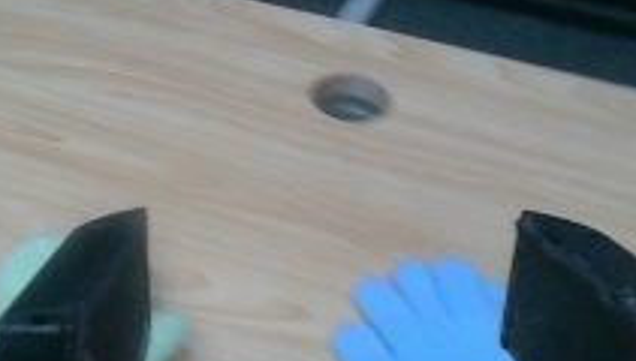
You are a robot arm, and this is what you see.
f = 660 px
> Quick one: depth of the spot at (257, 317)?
I'd say 289 millimetres.
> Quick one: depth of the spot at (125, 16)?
I'd say 461 millimetres.
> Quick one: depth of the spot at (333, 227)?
I'd say 334 millimetres.
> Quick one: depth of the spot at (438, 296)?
I'd say 296 millimetres.
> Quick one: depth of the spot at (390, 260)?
I'd say 322 millimetres.
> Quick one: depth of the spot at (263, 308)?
I'd say 293 millimetres.
